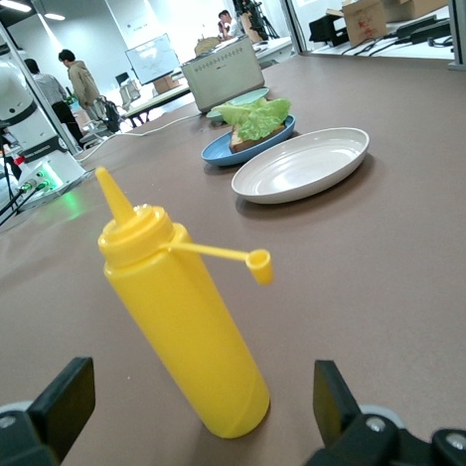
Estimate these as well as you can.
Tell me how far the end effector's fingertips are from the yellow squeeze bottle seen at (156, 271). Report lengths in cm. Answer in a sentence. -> The gap from the gripper tips to the yellow squeeze bottle seen at (156, 271) is around 5.1 centimeters.
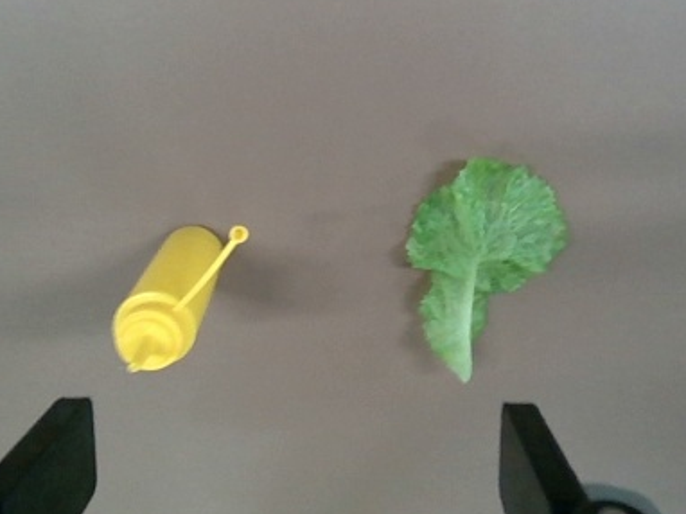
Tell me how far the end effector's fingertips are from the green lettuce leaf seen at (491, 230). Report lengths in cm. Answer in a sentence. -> The gap from the gripper tips to the green lettuce leaf seen at (491, 230) is around 38.8 centimeters.
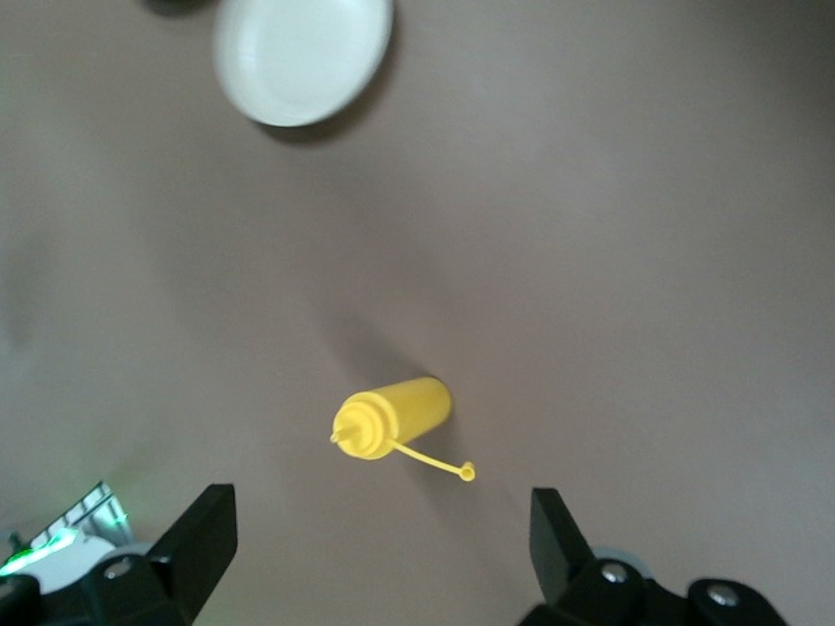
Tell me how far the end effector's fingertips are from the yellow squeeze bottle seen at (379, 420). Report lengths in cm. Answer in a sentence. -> The gap from the gripper tips to the yellow squeeze bottle seen at (379, 420) is around 19.7 centimeters.
